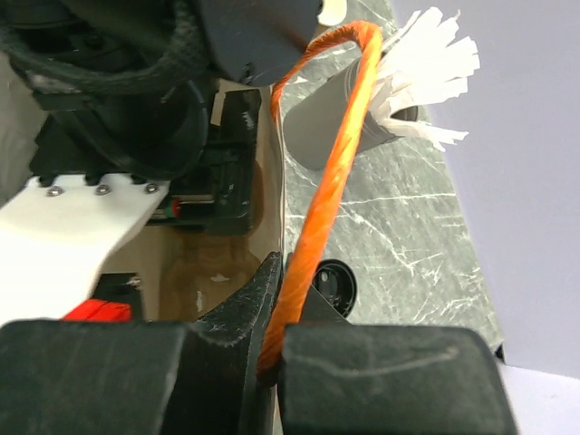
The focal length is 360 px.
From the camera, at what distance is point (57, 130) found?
166 mm

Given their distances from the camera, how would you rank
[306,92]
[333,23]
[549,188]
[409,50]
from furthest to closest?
[549,188] > [306,92] > [333,23] > [409,50]

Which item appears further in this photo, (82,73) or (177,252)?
(177,252)

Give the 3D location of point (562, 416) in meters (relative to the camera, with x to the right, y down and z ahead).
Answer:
(0.434, 0.328, 0.578)

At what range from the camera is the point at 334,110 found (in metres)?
0.41

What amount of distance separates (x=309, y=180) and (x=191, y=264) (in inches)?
9.06

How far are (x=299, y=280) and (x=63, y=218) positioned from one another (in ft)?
0.35

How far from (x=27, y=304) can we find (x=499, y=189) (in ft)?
2.35

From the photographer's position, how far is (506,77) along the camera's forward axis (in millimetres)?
590

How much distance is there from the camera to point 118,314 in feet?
0.39

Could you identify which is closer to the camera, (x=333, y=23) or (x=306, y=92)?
(x=333, y=23)

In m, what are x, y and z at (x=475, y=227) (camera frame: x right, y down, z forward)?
(0.362, 0.023, 0.719)

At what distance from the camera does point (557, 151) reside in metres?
0.56

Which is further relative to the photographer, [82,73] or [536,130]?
[536,130]

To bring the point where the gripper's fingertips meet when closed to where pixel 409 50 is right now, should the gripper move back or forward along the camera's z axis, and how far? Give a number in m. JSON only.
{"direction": "forward", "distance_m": 0.235}

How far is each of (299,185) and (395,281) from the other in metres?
0.23

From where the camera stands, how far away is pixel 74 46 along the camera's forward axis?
0.388 feet

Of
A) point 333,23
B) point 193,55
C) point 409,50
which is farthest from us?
point 333,23

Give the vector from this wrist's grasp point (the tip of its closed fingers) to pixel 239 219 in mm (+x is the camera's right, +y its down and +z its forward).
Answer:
(-21, -17, 13)

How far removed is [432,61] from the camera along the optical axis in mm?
388

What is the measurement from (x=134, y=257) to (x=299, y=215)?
247 millimetres

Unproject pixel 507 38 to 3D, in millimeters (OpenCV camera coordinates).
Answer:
(341, -286, 570)

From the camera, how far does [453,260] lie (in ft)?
2.25

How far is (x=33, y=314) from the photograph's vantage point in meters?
0.11

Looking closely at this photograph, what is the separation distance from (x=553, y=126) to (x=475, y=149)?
0.430ft

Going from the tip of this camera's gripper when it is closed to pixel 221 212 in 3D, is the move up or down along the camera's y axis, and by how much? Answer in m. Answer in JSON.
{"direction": "up", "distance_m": 0.020}

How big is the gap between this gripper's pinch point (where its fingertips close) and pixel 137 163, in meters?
0.07
